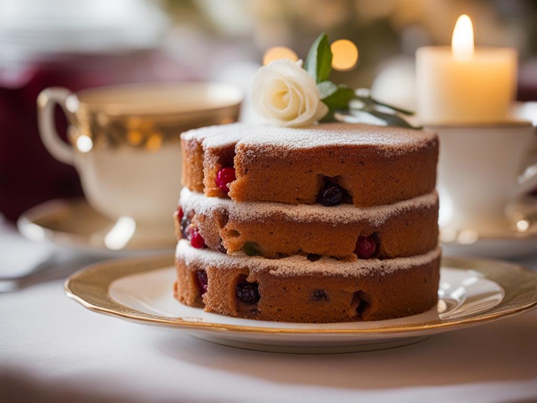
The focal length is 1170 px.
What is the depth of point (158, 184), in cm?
67.1
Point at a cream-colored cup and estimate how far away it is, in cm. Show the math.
Location: (132, 140)
Edge pixels: (57, 158), (237, 112)
Size in pixels = √((237 − 57)² + (158 − 112)²) = 186 px
Actual size ≈ 10.7 cm
Distance from the camera = focal length × actual size / size in pixels = 1170 × 10.7 / 186 = 67.3 cm
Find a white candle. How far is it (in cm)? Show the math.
Location: (465, 81)
Edge pixels: (417, 86), (515, 74)
Size in pixels = √((515 − 417)² + (86 − 74)²) = 99 px
Actual size ≈ 5.6 cm
Distance from the camera = focal length × actual size / size in pixels = 1170 × 5.6 / 99 = 66.2 cm
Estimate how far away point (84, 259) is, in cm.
64.1
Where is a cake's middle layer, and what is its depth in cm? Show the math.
Location: (312, 226)
Edge pixels: (175, 222), (437, 230)
Size in pixels = √((437 − 175)² + (230 − 222)²) = 262 px
Actual size ≈ 11.1 cm
Distance from the camera = focal length × actual size / size in pixels = 1170 × 11.1 / 262 = 49.6 cm
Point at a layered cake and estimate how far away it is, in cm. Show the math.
Location: (308, 222)
Edge pixels: (174, 218), (437, 224)
Size in pixels = √((437 − 174)² + (224 − 218)²) = 263 px
Actual size ≈ 11.1 cm
Distance from the camera = focal length × actual size / size in pixels = 1170 × 11.1 / 263 = 49.4 cm
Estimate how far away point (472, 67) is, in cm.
65.2
